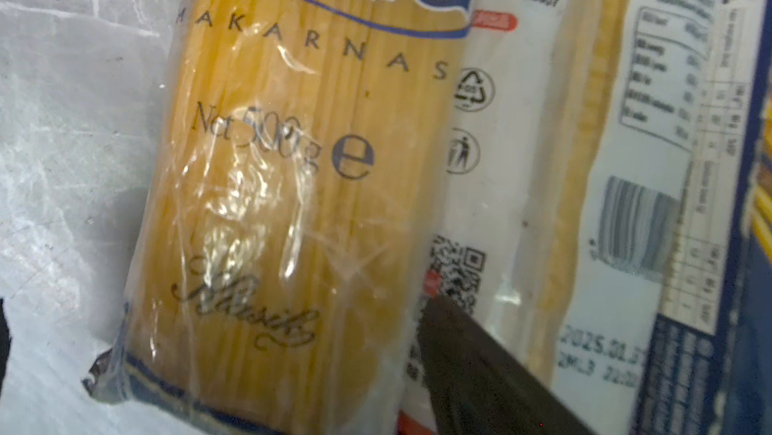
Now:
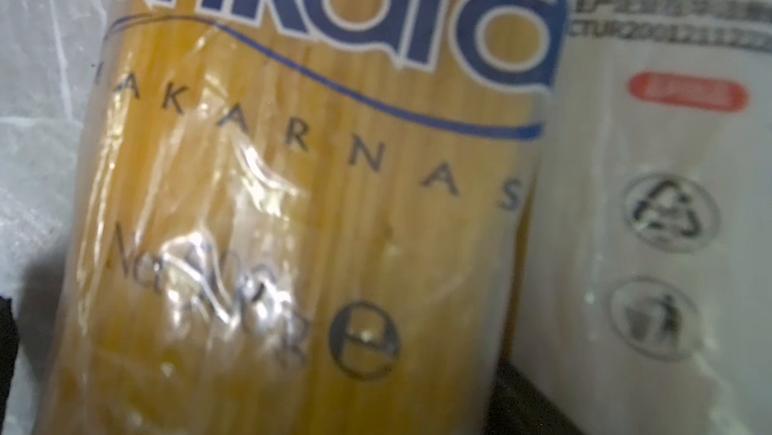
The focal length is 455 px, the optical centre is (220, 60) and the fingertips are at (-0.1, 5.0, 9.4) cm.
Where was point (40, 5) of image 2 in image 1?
out of view
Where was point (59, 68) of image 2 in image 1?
out of view
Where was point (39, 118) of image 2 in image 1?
[74, 13]
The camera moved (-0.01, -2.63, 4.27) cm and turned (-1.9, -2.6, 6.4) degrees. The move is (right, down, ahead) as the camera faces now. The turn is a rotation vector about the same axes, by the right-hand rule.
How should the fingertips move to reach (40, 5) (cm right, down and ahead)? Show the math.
Same point in image 1: out of view, so can't triangulate
Depth by eye: about 10.5 cm
Right of the camera = (x - centre x) * depth / focal length = (40 - 220) * 10.5 / 455 = -4.2 cm
Down from the camera = (y - centre y) * depth / focal length = (5 - 60) * 10.5 / 455 = -1.3 cm
From the fingertips = (right, down, depth) - fingertips = (-4.2, -1.3, 10.5) - (-0.1, 5.0, 9.4) = (-4.1, -6.3, 1.1) cm
Between the fingers? no
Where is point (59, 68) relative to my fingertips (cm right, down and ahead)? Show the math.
Same point in image 1: out of view, so can't triangulate
Depth by eye: about 10.4 cm
Right of the camera = (x - centre x) * depth / focal length = (59 - 220) * 10.4 / 455 = -3.7 cm
Down from the camera = (y - centre y) * depth / focal length = (68 - 60) * 10.4 / 455 = 0.2 cm
From the fingertips = (right, down, depth) - fingertips = (-3.7, 0.2, 10.4) - (-0.1, 5.0, 9.4) = (-3.6, -4.8, 1.0) cm
Between the fingers? no
